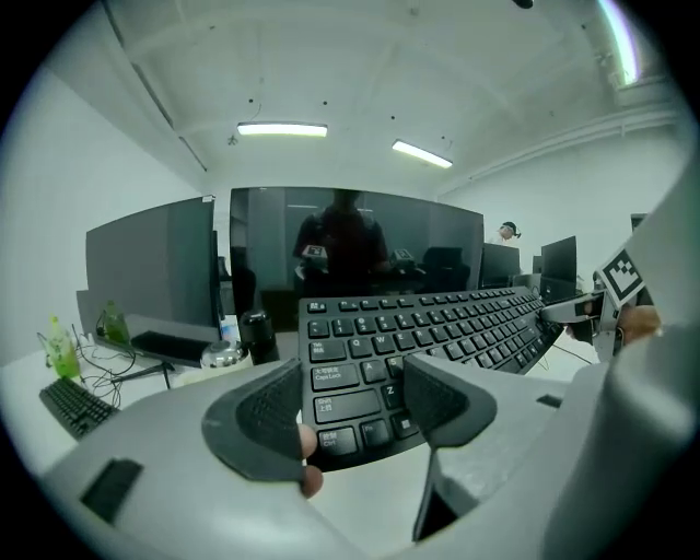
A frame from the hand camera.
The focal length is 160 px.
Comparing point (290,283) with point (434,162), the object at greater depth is point (434,162).
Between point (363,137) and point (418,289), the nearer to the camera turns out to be point (418,289).
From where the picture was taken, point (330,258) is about 0.31 meters away.
